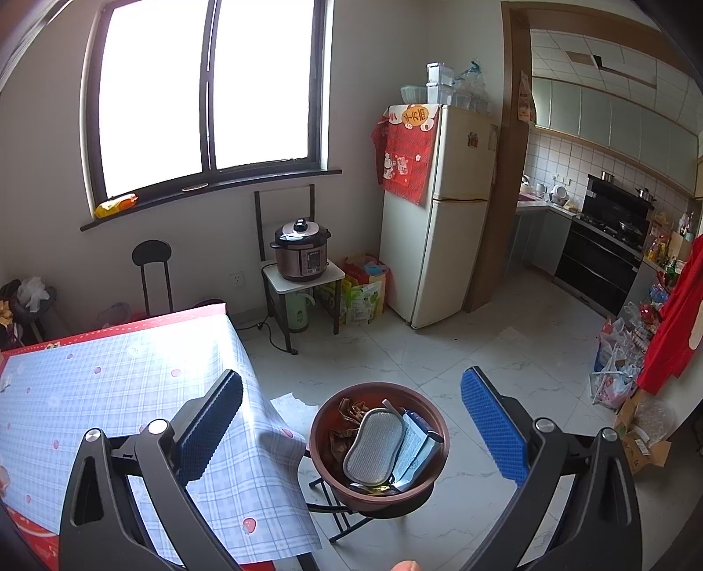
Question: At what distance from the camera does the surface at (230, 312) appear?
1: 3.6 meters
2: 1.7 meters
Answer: 2

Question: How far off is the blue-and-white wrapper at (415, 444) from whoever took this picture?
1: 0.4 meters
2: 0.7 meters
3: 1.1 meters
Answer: 1

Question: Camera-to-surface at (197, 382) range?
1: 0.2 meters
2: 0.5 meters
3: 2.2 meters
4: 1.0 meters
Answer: 2

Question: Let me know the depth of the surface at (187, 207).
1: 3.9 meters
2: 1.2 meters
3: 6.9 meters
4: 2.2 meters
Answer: 2

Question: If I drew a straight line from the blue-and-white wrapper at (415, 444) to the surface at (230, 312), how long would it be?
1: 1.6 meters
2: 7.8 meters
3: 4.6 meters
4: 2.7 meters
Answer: 1

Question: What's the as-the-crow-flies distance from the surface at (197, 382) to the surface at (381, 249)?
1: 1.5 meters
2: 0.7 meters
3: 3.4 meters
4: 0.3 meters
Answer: 1

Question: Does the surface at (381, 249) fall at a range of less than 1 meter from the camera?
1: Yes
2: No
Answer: 2

